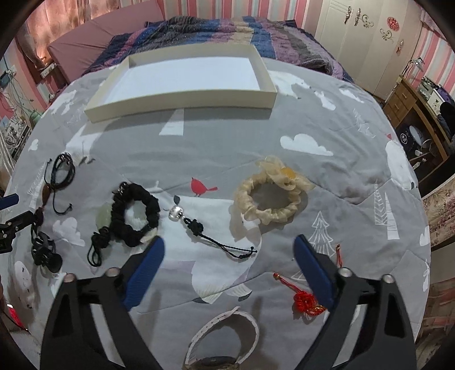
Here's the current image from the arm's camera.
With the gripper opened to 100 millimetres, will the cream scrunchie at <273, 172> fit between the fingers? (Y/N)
Y
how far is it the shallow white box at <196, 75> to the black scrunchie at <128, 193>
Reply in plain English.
The distance from the shallow white box at <196, 75> to the black scrunchie at <128, 193> is 269 millimetres.
